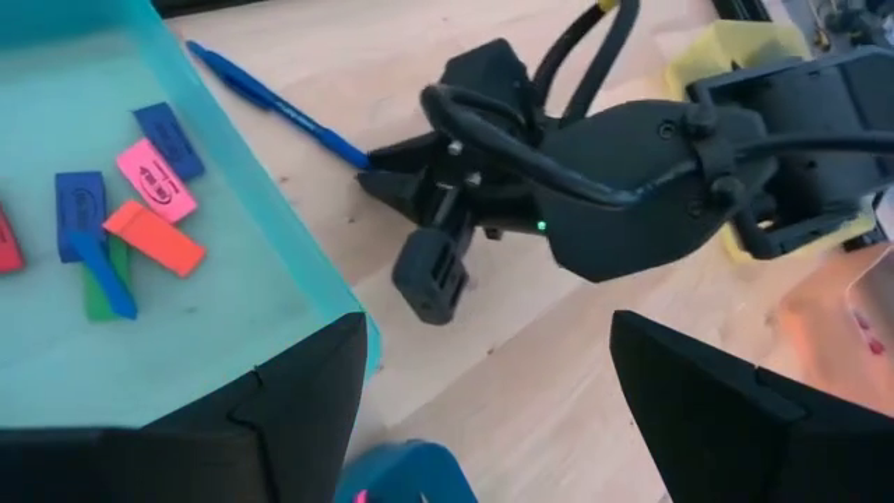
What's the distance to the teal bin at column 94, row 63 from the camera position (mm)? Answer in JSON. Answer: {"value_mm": 263}
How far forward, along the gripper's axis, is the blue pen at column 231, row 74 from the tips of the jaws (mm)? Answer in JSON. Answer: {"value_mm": 215}
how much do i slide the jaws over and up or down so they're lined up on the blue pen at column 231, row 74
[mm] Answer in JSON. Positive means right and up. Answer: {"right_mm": -153, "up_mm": 66}
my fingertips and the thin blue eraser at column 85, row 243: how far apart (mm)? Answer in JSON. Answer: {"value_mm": 230}
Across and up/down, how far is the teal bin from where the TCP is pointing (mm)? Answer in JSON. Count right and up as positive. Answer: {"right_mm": -220, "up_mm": 72}
